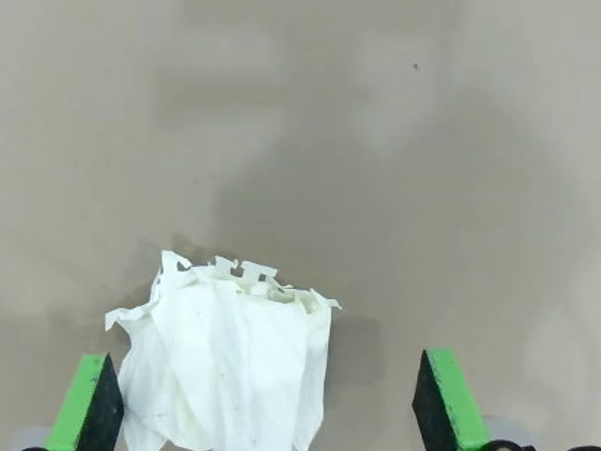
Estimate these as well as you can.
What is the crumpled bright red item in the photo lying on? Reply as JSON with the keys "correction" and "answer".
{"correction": "The crumpled item is white, not bright red.", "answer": "a plain beige-brown surface"}

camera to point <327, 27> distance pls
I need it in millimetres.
140 millimeters.

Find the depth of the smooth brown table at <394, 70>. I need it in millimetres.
142 millimeters.

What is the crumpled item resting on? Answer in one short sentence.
The crumpled item is resting on a plain beige-brown surface.

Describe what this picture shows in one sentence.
A crumpled white piece of thin, paper-like or cloth-like material with a ragged edge lies on a plain beige-brown surface, with two green-and-black gripper fingers at the bottom of the view.

